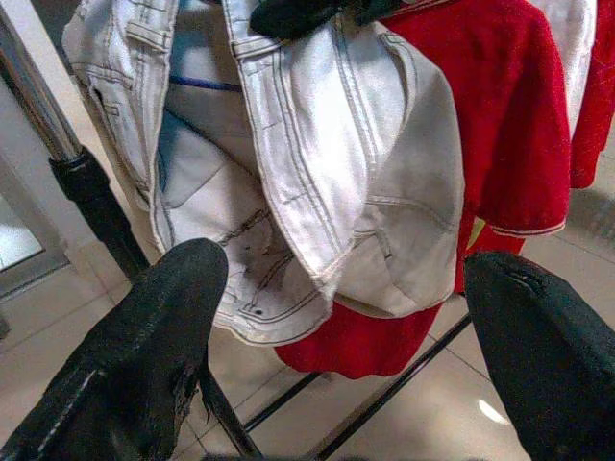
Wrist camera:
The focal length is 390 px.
Query: camera to the white garment at x=327, y=173 distance pls
Result: ~9.5 inches
Query: What's the camera's distance to the point at x=433, y=199?
Result: ~12.6 inches
Query: depth from camera for the point at x=52, y=139
Result: ~9.4 inches
Query: Judging from the image, how far is the point at x=533, y=79 from the white garment at x=327, y=173?
Result: ~8.4 inches
Query: So how far away from us is the point at x=164, y=327 in this picture?
Result: ~2.7 inches
